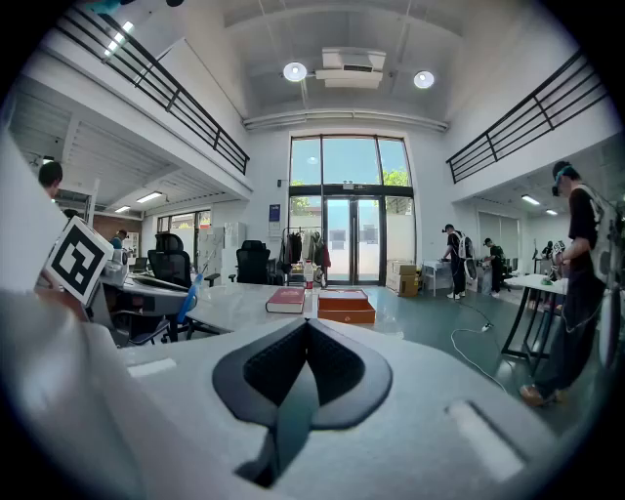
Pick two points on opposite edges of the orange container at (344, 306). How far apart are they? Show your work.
Physical size ≈ 26.3 cm
Edge pixels: (317, 307), (372, 307)
Size in the image = 372 − 317 = 55 px
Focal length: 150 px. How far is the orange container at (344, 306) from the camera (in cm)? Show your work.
Depth = focal length × physical size / size in the image = 150 × 26.3 / 55 = 71.7 cm
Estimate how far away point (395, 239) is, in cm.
360.8
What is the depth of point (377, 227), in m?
3.666
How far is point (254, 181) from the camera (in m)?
3.740
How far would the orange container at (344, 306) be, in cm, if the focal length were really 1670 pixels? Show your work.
Depth = focal length × physical size / size in the image = 1670 × 26.3 / 55 = 798.6 cm
